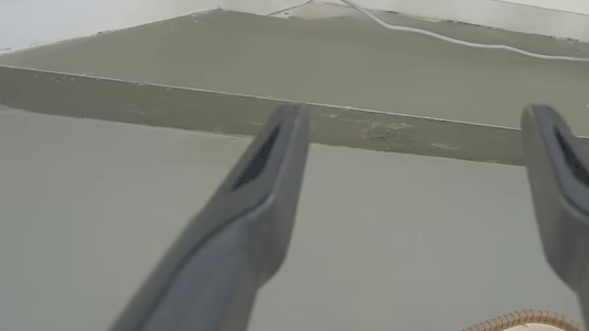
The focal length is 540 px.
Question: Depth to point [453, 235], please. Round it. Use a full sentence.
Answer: Looking through the camera, point [453, 235] is about 28 in away.

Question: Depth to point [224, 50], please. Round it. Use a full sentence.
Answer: Looking through the camera, point [224, 50] is about 35 in away.

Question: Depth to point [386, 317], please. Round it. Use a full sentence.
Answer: Looking through the camera, point [386, 317] is about 25 in away.

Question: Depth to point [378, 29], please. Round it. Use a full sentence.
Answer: Looking through the camera, point [378, 29] is about 38 in away.

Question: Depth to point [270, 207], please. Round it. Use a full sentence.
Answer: Looking through the camera, point [270, 207] is about 4 in away.

